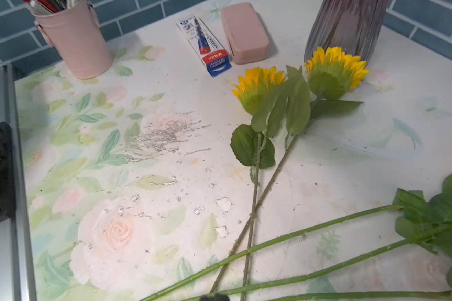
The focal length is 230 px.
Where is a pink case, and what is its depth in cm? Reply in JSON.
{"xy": [247, 37], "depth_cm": 44.2}
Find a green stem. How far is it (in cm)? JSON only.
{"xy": [305, 231], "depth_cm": 26.6}
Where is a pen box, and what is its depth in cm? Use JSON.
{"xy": [208, 48], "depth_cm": 45.8}
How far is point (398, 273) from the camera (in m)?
0.25
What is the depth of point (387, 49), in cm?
42.6
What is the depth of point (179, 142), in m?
0.37
